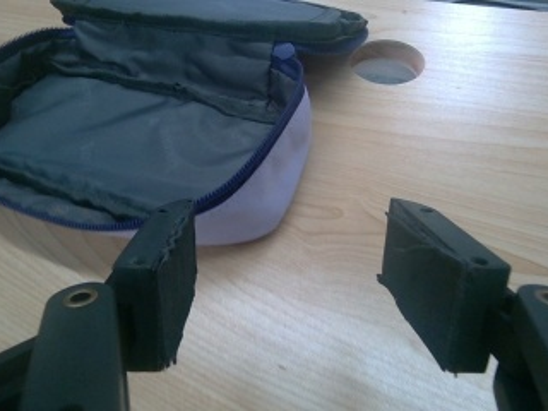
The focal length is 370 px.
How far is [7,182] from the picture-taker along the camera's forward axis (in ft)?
0.678

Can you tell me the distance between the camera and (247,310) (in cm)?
16.8

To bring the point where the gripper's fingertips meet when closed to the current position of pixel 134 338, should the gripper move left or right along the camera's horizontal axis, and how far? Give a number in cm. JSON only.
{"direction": "left", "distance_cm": 3.1}

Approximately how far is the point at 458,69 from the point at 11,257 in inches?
11.52

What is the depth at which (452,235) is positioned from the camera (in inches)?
3.17

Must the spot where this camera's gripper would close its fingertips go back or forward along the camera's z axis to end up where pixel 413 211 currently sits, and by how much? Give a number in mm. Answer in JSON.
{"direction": "back", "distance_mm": 22}

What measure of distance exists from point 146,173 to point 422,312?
0.166 metres

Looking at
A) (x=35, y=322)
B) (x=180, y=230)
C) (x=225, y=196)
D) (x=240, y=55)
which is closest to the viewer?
(x=180, y=230)

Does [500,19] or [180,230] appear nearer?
[180,230]

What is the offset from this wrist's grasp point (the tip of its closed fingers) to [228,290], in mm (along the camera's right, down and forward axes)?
(-26, 33, 61)

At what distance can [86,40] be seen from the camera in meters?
0.258

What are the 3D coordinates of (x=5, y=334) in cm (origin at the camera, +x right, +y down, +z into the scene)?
(-12.5, 6.0, 16.8)

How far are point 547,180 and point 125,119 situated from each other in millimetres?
242

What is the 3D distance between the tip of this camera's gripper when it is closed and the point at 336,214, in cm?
8.5

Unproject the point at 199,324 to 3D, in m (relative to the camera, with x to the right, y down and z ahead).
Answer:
(-0.033, 0.053, 0.166)

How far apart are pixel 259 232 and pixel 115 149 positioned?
108 millimetres

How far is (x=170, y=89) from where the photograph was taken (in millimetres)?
243

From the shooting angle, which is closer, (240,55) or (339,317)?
(339,317)

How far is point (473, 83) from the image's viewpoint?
0.794 feet

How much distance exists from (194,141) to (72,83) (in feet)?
0.375

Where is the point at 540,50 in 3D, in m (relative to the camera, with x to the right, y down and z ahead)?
(0.178, -0.104, 0.255)

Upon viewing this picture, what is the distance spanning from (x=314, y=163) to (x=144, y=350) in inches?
6.24

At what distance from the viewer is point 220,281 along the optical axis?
6.95 inches

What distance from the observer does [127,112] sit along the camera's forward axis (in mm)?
236

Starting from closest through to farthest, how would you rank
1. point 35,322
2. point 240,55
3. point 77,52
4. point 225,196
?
point 225,196
point 35,322
point 240,55
point 77,52

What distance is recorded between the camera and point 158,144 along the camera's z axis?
0.219 m

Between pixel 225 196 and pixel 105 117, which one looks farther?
pixel 105 117
